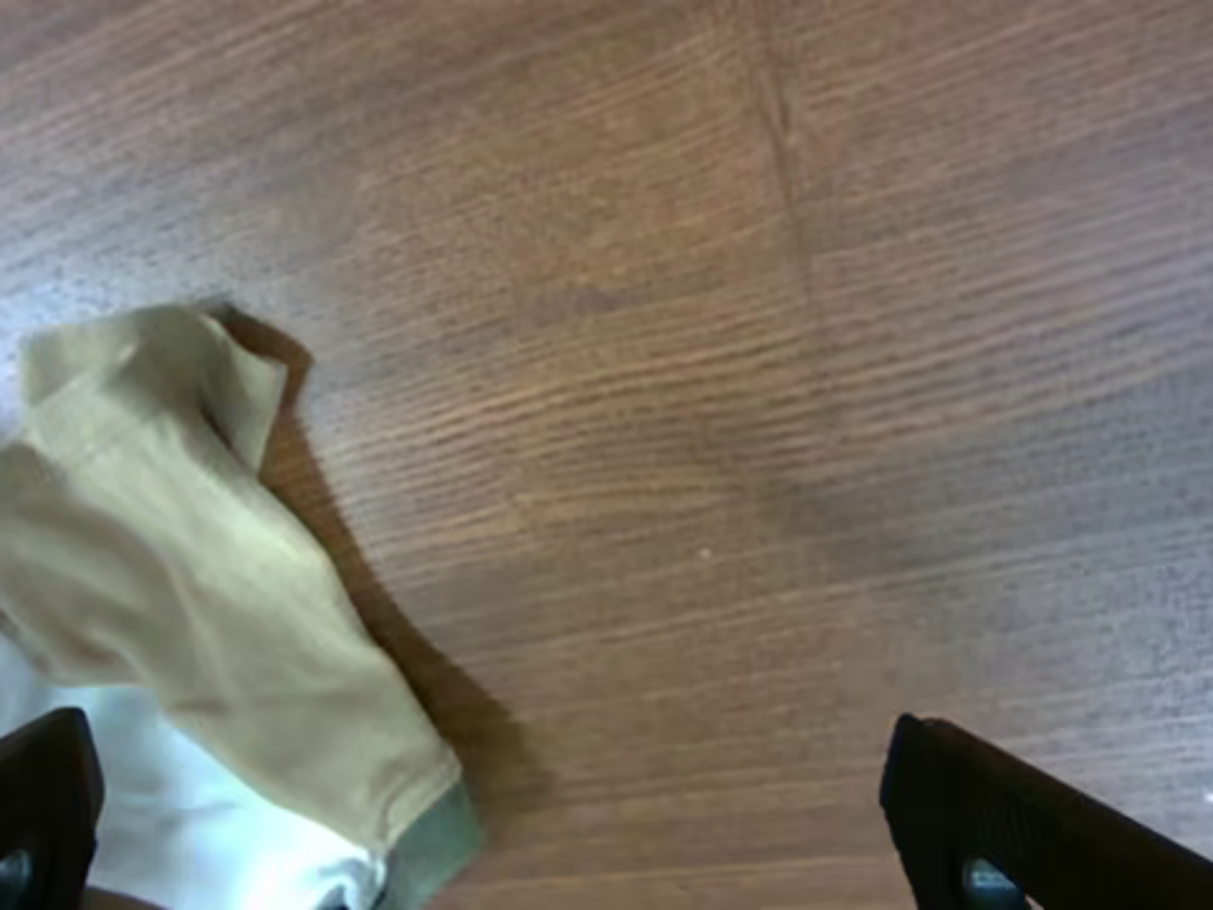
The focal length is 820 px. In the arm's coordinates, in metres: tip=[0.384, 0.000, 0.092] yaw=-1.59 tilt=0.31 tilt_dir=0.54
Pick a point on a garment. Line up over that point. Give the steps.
Garment: at (155, 572)
Where the gripper would land: (583, 529)
Error right in the image ≈ -0.106 m
Error up in the image ≈ -0.014 m
Image right, in the arm's axes = (cos(yaw), sin(yaw)) = (cos(-1.59), sin(-1.59)) = (-0.019, -1.000)
Image up, in the arm's axes = (-sin(yaw), cos(yaw)) = (1.000, -0.019)
Move = error right × image right + error up × image up = -0.106 × (-0.019, -1.000) + (-0.014) × (1.000, -0.019) = (-0.012, 0.106) m
Goal = tip + move = (0.384, 0.000) + (-0.012, 0.106) = (0.372, 0.106) m
Distance to move = √((-0.012)² + 0.106²) = 0.107 m
Lined up before moving (within 0.02 m)? 0.107 ≥ 0.02, so no
